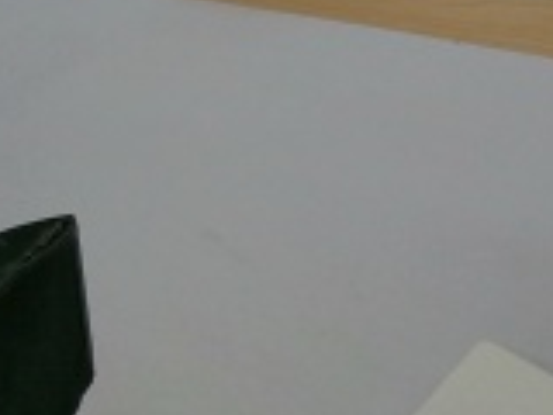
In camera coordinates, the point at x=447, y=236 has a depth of 0.292 metres.
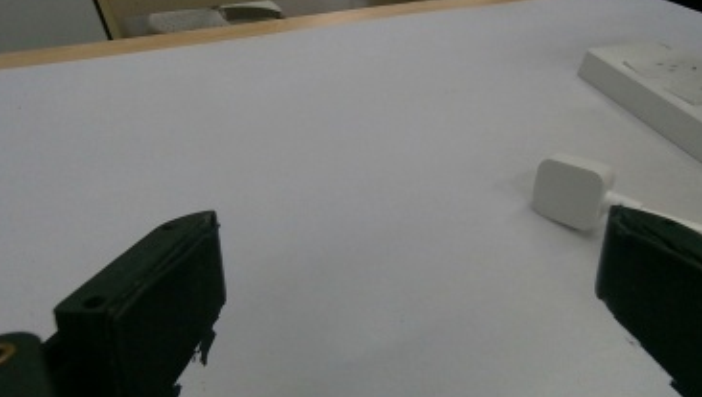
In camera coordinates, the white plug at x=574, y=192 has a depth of 0.219 metres.
